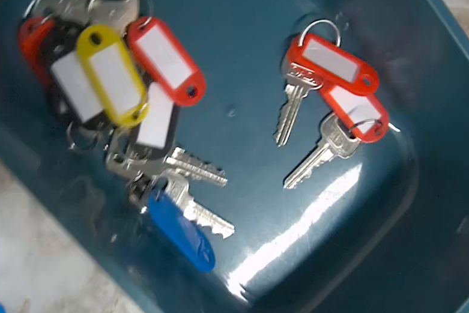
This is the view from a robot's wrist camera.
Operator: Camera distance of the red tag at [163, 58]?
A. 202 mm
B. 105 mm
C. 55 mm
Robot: A.
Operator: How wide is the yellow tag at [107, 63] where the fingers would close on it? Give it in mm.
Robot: 21 mm
